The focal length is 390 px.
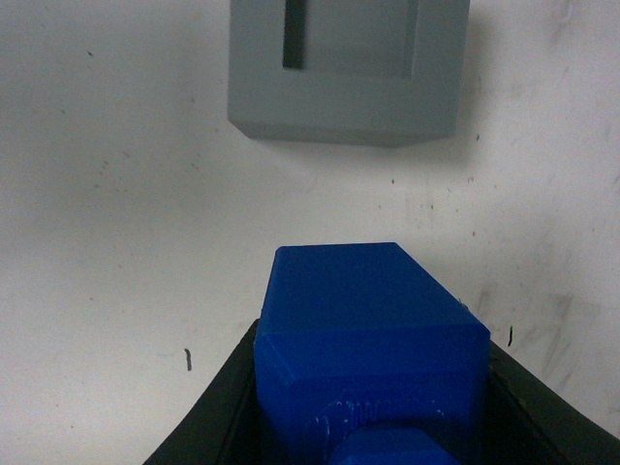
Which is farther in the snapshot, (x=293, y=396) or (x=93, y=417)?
(x=93, y=417)

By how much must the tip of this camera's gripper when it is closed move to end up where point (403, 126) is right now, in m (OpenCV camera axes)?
(0.029, -0.066, 0.050)

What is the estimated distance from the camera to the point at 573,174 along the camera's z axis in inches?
9.40

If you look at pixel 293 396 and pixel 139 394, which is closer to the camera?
pixel 293 396

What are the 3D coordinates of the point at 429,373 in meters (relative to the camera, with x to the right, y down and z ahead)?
(0.021, 0.024, 0.069)

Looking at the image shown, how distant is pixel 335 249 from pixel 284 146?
0.118 metres

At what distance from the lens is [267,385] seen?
70 millimetres

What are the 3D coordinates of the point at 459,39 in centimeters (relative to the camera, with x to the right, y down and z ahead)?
(5.8, -7.7, 14.8)

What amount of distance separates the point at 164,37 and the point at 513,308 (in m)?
0.268

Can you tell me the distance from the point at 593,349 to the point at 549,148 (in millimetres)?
140

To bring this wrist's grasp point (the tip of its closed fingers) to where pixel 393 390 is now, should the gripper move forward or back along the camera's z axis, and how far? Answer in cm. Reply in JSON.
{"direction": "back", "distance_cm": 3.2}

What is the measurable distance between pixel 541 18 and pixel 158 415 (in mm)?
336

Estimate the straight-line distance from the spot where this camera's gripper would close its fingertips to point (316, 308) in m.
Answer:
0.023

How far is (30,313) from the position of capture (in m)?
0.229

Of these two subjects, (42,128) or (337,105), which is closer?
(337,105)

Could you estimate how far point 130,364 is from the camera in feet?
0.783

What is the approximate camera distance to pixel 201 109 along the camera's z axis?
0.218 meters

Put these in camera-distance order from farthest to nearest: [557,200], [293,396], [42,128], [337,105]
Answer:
[557,200]
[42,128]
[337,105]
[293,396]

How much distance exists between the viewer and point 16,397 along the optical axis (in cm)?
23.7

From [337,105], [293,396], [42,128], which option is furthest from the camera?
[42,128]

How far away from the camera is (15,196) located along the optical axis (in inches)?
8.60

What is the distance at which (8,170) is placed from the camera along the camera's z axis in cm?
21.6

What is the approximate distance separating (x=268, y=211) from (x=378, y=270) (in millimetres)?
136

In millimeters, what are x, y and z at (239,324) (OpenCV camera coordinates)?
(-44, 54, 239)

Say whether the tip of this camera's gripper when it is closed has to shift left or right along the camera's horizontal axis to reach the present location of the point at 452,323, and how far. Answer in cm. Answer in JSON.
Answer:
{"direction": "right", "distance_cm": 1.9}

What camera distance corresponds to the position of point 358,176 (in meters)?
0.231

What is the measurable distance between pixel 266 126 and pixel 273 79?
0.018m
